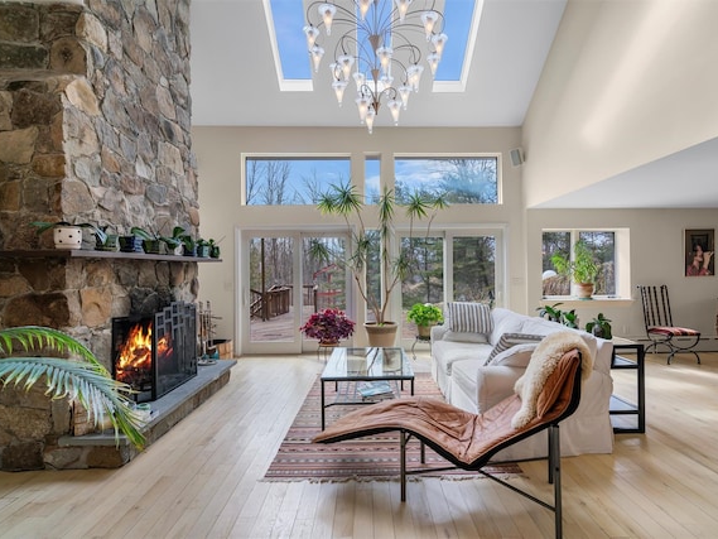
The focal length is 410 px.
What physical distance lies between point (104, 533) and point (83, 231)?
1699mm

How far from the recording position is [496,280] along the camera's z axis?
20.4 ft

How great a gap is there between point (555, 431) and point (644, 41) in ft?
11.1

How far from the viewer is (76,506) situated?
228cm

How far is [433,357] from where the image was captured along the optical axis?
4590 mm

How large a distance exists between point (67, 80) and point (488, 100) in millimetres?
4895

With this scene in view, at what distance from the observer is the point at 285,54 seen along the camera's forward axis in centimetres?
550

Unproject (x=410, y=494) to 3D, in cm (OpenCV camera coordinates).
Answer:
(30, 127, 228)

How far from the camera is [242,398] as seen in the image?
412cm

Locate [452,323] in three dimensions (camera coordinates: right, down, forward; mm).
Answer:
(1070, 617, 4580)

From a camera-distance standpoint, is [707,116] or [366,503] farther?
[707,116]

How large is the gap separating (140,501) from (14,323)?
139 cm

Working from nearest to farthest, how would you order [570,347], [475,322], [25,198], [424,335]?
1. [570,347]
2. [25,198]
3. [475,322]
4. [424,335]

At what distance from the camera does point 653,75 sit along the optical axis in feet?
10.7

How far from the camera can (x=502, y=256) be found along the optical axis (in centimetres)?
617

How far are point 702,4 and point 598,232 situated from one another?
12.5 ft

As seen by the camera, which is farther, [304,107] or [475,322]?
[304,107]

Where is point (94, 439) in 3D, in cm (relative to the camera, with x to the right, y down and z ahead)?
(-169, 109, 267)

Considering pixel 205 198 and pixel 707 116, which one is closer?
pixel 707 116

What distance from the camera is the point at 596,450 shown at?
8.92 feet

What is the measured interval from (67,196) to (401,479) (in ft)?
8.83

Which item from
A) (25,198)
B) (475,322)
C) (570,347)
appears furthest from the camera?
(475,322)

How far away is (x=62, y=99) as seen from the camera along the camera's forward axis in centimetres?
267
